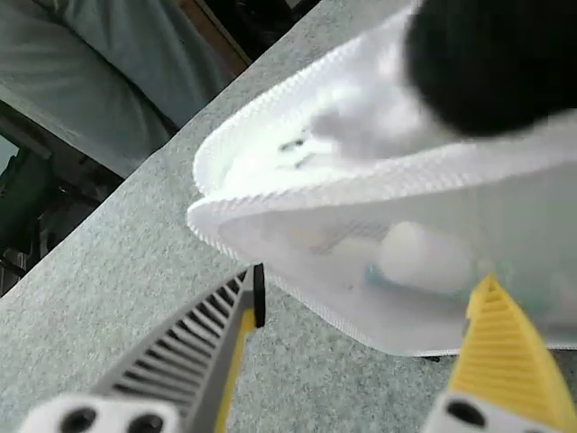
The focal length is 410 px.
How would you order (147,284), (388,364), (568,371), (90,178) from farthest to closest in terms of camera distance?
(90,178), (147,284), (388,364), (568,371)

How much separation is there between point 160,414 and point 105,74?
845 mm

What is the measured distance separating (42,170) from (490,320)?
1.71 metres

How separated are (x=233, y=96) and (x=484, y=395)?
45.1 cm

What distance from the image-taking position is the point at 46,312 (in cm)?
48.4

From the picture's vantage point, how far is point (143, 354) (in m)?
0.09

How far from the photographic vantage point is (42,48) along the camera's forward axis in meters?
0.70

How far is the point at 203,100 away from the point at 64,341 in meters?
0.61

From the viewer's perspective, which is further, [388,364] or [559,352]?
[388,364]

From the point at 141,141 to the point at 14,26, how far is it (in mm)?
296

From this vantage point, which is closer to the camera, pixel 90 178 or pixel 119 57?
pixel 119 57

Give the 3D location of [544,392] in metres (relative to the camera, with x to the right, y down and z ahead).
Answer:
(0.052, 0.036, 0.080)

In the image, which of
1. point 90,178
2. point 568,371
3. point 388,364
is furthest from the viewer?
point 90,178

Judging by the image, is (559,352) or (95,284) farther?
(95,284)

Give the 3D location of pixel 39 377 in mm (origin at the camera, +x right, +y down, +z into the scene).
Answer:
(-255, 176, 435)

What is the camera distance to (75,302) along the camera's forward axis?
464mm

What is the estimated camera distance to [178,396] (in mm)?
81

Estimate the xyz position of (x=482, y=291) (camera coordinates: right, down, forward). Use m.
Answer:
(0.058, 0.023, 0.116)

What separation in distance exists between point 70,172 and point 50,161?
0.28m

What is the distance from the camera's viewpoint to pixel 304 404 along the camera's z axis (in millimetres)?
275

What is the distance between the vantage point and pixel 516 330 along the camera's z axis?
98 millimetres

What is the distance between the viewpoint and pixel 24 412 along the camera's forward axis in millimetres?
421

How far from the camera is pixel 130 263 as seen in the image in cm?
44.5
